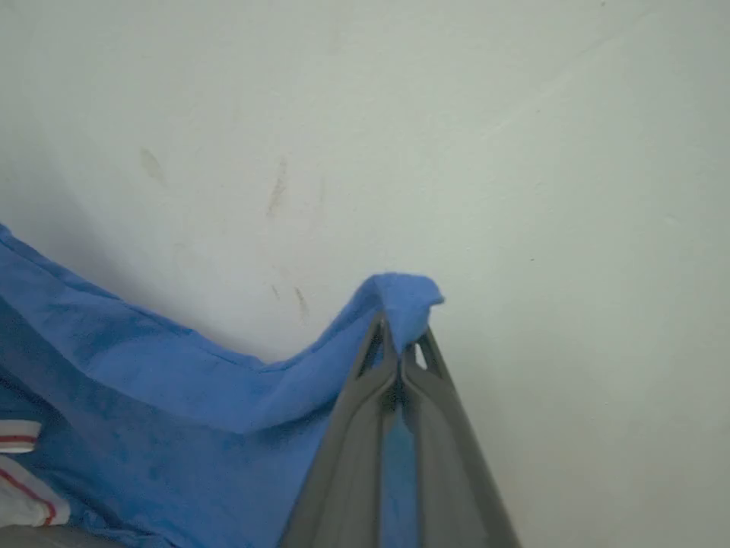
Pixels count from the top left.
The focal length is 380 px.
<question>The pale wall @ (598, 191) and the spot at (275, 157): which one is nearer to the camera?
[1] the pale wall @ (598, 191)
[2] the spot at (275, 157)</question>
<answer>[1]</answer>
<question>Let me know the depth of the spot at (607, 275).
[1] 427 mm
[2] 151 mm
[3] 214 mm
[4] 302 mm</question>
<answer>[2]</answer>
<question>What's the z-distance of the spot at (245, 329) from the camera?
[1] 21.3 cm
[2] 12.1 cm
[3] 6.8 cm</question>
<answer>[1]</answer>
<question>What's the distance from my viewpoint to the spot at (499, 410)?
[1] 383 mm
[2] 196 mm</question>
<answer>[2]</answer>
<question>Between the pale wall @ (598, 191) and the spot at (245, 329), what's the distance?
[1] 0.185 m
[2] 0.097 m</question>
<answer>[1]</answer>
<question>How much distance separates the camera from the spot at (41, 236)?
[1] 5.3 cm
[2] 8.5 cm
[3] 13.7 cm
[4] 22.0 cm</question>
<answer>[4]</answer>
